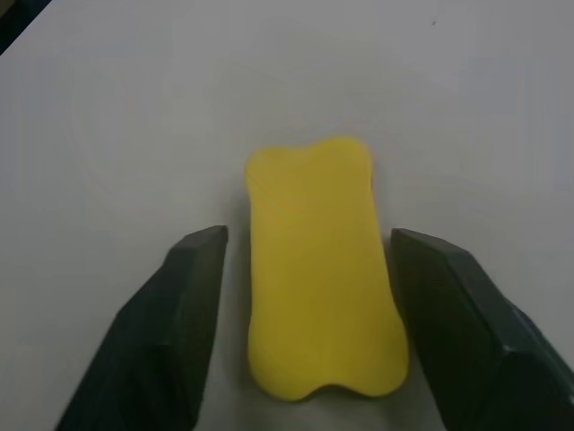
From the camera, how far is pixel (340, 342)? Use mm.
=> 81 millimeters, roughly.
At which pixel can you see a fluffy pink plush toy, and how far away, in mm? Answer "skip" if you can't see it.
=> skip
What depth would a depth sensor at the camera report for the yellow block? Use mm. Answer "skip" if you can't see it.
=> It's about 89 millimeters away.
